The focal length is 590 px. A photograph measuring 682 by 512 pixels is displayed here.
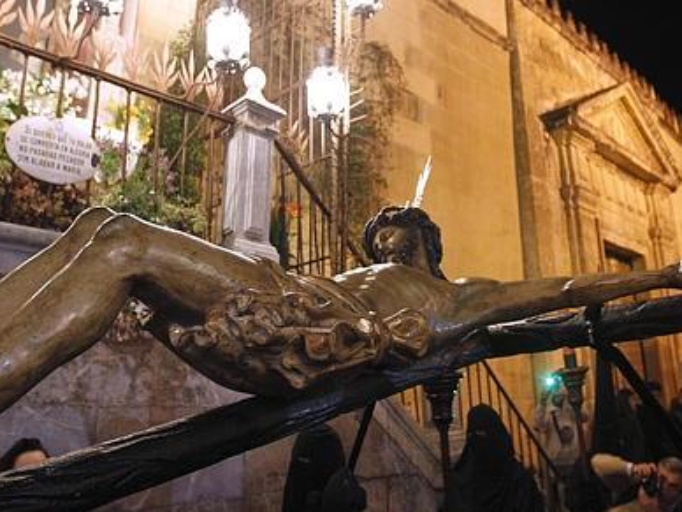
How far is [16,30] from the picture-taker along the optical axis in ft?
24.4

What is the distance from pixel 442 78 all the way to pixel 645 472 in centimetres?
807

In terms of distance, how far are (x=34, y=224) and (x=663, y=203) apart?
14133 millimetres

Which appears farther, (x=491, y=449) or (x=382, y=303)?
(x=491, y=449)

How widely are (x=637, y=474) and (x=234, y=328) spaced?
10.3 ft

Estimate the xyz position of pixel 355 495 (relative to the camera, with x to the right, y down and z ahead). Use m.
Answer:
(0.09, 1.22, 3.03)

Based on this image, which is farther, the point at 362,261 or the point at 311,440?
the point at 362,261

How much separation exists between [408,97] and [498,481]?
6.75 m

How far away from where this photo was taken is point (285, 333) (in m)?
1.16

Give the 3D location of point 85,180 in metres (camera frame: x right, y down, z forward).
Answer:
(-1.86, -0.56, 4.61)

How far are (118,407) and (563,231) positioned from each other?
8.92m

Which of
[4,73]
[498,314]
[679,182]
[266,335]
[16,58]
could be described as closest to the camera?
[266,335]

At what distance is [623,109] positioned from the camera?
43.0 feet

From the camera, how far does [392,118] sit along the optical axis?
895 centimetres

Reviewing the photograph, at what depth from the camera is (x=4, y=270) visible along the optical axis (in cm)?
388

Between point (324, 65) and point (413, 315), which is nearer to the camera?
point (413, 315)

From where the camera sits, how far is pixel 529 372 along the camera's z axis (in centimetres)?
930

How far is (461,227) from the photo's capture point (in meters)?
9.40

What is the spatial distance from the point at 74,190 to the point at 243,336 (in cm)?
411

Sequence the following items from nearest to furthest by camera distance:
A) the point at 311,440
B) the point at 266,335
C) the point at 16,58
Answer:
the point at 266,335
the point at 311,440
the point at 16,58

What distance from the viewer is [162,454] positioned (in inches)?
46.0

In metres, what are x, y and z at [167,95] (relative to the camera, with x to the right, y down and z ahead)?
(-1.36, -1.28, 4.88)

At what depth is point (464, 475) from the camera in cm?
408
